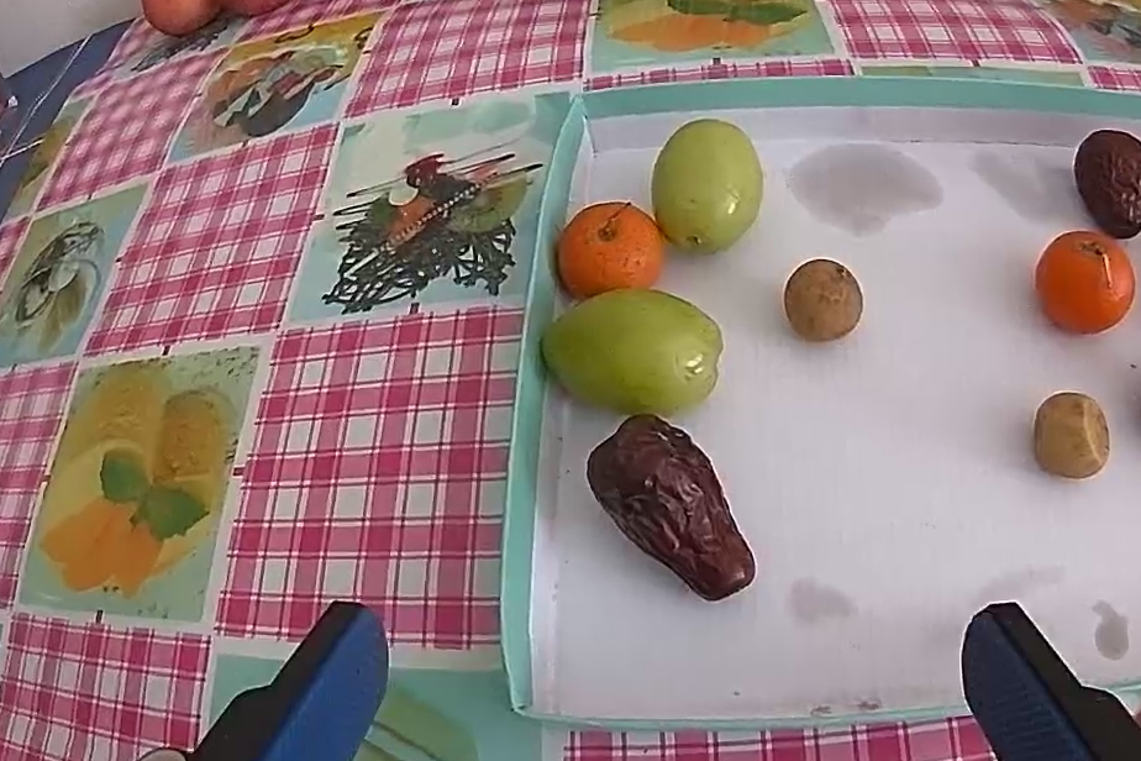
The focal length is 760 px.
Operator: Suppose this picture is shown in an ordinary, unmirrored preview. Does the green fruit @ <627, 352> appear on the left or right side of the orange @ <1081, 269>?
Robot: left
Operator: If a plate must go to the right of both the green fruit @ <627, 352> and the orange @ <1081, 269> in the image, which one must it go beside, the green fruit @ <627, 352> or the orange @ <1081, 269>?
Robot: the orange
